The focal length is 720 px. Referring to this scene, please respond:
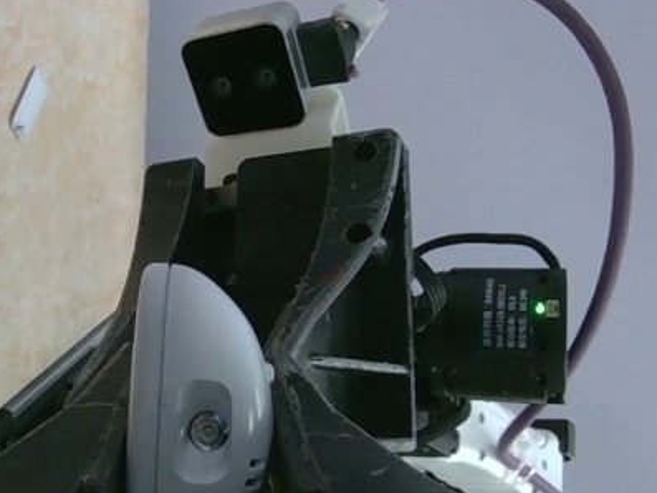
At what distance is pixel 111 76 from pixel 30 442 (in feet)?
2.221

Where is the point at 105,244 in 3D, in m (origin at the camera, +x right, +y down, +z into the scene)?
(-0.240, -0.003, 0.739)

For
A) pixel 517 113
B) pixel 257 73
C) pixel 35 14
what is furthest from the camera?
pixel 517 113

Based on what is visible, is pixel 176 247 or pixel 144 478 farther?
pixel 176 247

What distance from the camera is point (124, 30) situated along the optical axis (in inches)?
28.62

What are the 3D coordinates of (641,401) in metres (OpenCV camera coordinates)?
(0.358, 0.182, 0.900)

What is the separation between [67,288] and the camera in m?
0.657

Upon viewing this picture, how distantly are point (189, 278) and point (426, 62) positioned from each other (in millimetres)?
772

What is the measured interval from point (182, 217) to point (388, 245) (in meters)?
0.068

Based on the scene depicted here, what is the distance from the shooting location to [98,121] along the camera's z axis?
0.689 m

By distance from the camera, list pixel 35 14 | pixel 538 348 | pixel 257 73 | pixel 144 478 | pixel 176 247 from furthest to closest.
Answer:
pixel 35 14 → pixel 538 348 → pixel 257 73 → pixel 176 247 → pixel 144 478

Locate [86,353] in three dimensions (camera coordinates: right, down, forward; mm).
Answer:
(-255, 113, 722)

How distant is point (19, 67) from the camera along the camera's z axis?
1.734ft

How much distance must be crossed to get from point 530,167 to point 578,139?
5.5 centimetres

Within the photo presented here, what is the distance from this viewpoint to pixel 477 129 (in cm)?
84.3

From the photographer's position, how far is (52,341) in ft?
2.106

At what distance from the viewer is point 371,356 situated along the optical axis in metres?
0.225

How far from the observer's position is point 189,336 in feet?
0.306

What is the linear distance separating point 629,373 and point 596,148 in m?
0.267

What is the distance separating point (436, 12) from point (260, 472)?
30.88 inches

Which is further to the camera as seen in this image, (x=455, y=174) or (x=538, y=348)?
(x=455, y=174)

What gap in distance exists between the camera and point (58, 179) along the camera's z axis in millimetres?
615

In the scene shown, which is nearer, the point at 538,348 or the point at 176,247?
the point at 176,247
